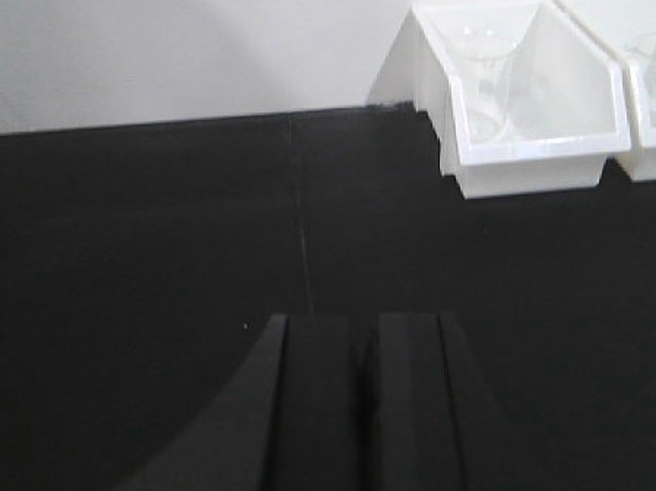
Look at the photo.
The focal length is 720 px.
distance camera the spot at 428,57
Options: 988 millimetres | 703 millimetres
703 millimetres
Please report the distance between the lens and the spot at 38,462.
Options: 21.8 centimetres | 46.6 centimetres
46.6 centimetres
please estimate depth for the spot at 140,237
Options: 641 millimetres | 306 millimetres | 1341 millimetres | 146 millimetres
641 millimetres
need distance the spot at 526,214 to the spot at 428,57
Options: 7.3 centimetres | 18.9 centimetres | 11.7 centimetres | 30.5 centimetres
18.9 centimetres
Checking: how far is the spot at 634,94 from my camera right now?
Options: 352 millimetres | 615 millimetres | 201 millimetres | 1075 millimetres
615 millimetres
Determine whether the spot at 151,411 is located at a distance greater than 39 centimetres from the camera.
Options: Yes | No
Yes
